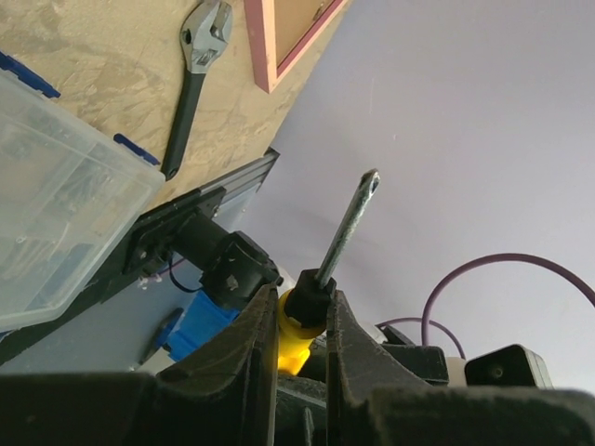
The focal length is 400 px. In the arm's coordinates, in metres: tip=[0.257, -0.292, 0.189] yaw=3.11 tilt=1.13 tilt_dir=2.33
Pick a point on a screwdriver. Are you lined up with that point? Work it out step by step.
Screwdriver: at (304, 302)
Going straight down, the gripper lands at: (20, 97)
Offset right in the picture ≈ 0.000 m
Offset up in the picture ≈ 0.025 m (measured parallel to the ground, though from here the point appears below the landing spot)
Picture right, in the arm's axes = (cos(yaw), sin(yaw)) = (cos(3.11), sin(3.11)) = (-1.000, 0.032)
Picture up, in the arm's axes = (-sin(yaw), cos(yaw)) = (-0.032, -1.000)
Move = offset right × picture right + offset up × picture up = 0.000 × (-1.000, 0.032) + 0.025 × (-0.032, -1.000) = (-0.001, -0.025) m
Target = tip + move = (0.257, -0.292) + (-0.001, -0.025) = (0.256, -0.317) m
Distance to move = √((-0.001)² + (-0.025)²) = 0.025 m
Lined up (within 0.02 m)? 0.025 ≥ 0.02, so no
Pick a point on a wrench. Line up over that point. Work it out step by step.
Wrench: at (205, 28)
Going straight down, the gripper lands at: (20, 97)
Offset right in the picture ≈ 0.100 m
Offset up in the picture ≈ -0.134 m (measured parallel to the ground, though from here the point appears above the landing spot)
Picture right, in the arm's axes = (cos(yaw), sin(yaw)) = (cos(3.11), sin(3.11)) = (-1.000, 0.032)
Picture up, in the arm's axes = (-sin(yaw), cos(yaw)) = (-0.032, -1.000)
Move = offset right × picture right + offset up × picture up = 0.100 × (-1.000, 0.032) + (-0.134) × (-0.032, -1.000) = (-0.096, 0.137) m
Target = tip + move = (0.257, -0.292) + (-0.096, 0.137) = (0.161, -0.155) m
Distance to move = √((-0.096)² + 0.137²) = 0.167 m
Already lined up (within 0.02 m)? 0.167 ≥ 0.02, so no
